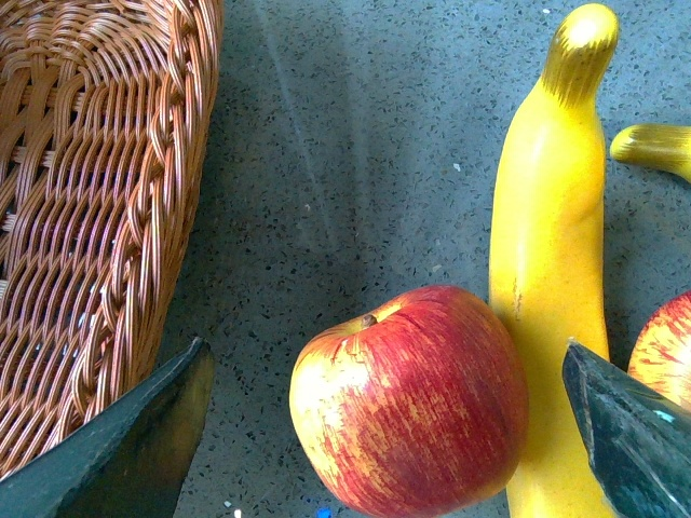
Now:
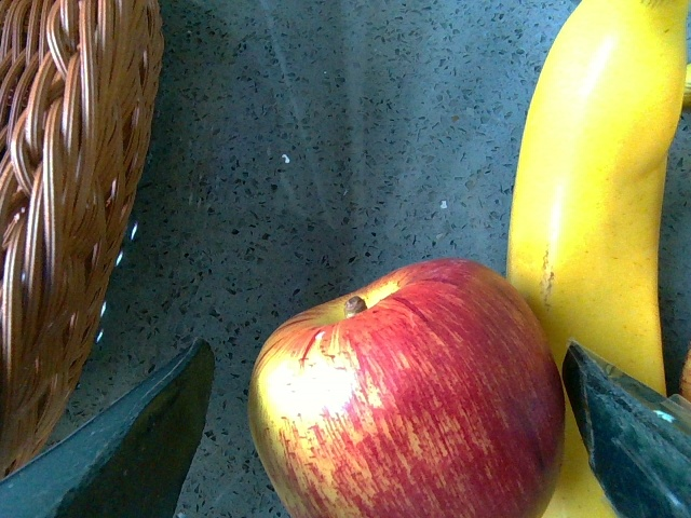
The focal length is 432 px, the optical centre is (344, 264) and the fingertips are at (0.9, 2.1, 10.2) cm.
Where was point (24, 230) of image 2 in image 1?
[138, 269]
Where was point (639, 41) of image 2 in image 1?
[565, 127]
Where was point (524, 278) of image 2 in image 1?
[500, 299]
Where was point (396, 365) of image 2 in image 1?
[399, 358]
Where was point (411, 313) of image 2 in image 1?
[410, 323]
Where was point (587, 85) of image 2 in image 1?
[533, 157]
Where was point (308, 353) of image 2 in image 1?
[336, 354]
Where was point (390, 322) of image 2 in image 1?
[394, 329]
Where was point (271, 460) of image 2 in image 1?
[310, 434]
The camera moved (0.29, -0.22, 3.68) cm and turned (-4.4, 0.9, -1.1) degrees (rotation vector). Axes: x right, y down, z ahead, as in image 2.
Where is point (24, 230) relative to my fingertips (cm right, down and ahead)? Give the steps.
Same point in image 1: (138, 269)
Lens distortion: small
Without the rotation = (138, 269) rotated by (4.4, -0.9, 1.1) degrees = (129, 232)
Disparity in x = 129 − 24 = 105 px
Pixels from centre = 129 − 344 = -215 px
Depth = (focal length × move right − pixels from centre × move ahead) / disparity = (432 × 0.29 − (-215) × 3.68) / 105 = (125.28 − (-791.2)) / 105 = 916.48 / 105 = 8.7 cm
Right of the camera = (x − centre x) × depth / focal length = (24 − 344) × 8.7 / 432 = -6.4 cm
Down from the camera = (y − centre y) × depth / focal length = (230 − 264) × 8.7 / 432 = -0.7 cm
Offset = (right, down, depth) − fingertips = (-6.4, -0.7, 8.7) − (0.9, 2.1, 10.2) = (-7.3, -2.8, -1.5) cm
Between the fingers? no
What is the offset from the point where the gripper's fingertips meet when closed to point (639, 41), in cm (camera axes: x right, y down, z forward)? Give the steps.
Same point in image 1: (565, 127)
Lens distortion: small
Without the rotation = (565, 127) rotated by (4.4, -0.9, 1.1) degrees = (565, 95)
Disparity in x = 565 − 639 = -74 px
Pixels from centre = 565 − 344 = 221 px
Depth = (focal length × move right − pixels from centre × move ahead) / disparity = (432 × 0.29 − 221 × 3.68) / (-74) = (125.28 − 813.28) / (-74) = -688 / (-74) = 9.3 cm
Right of the camera = (x − centre x) × depth / focal length = (639 − 344) × 9.3 / 432 = 6.4 cm
Down from the camera = (y − centre y) × depth / focal length = (41 − 264) × 9.3 / 432 = -4.8 cm
Offset = (right, down, depth) − fingertips = (6.4, -4.8, 9.3) − (0.9, 2.1, 10.2) = (5.5, -6.9, -0.9) cm
Between the fingers? no
